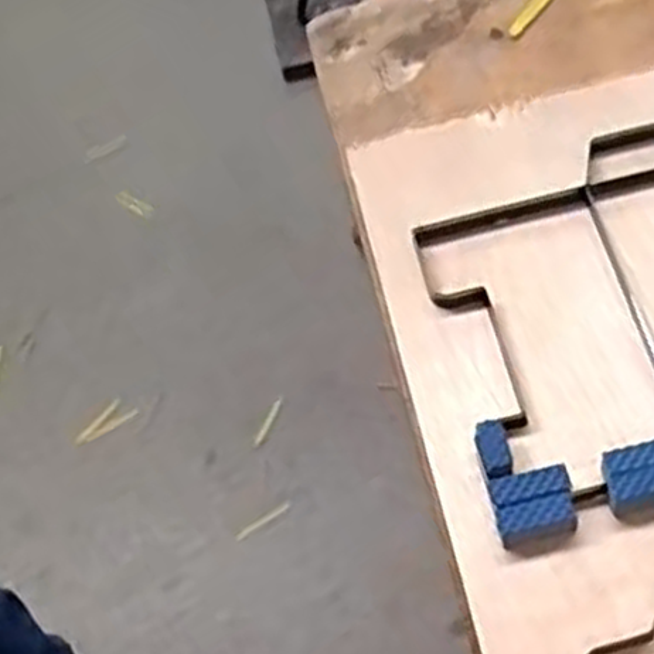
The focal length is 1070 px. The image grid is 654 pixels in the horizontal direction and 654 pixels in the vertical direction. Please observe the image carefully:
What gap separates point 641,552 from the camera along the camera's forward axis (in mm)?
307

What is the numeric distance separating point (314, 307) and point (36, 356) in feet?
1.11

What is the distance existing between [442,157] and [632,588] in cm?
18.0

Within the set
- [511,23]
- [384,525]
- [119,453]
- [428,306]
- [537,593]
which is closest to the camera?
[537,593]

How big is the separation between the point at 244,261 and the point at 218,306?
0.08 metres

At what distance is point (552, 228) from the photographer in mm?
379

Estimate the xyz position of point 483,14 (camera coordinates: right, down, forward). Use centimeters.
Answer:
(6.8, -13.5, 46.6)

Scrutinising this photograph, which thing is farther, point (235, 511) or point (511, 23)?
point (235, 511)

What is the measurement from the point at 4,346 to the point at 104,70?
0.61 m

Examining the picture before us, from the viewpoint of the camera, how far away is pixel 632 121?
1.293 feet

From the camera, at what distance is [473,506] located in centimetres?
32.4

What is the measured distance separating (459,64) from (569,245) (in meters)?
0.12

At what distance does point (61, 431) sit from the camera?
51.79 inches

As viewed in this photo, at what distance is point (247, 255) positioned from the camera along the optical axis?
1442 millimetres

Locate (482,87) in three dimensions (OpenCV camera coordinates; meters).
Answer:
(0.064, -0.099, 0.442)

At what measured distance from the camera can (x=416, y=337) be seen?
36.5cm

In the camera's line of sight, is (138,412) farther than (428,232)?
Yes

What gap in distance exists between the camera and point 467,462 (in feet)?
1.10

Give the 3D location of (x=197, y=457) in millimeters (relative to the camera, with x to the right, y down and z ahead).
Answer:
(-145, 151, 1249)

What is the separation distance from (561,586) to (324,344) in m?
1.01

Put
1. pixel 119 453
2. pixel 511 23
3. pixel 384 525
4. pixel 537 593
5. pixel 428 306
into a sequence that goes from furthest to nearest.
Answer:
pixel 119 453 > pixel 384 525 > pixel 511 23 > pixel 428 306 > pixel 537 593

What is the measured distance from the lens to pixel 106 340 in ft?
4.48

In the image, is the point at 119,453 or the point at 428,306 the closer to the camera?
the point at 428,306
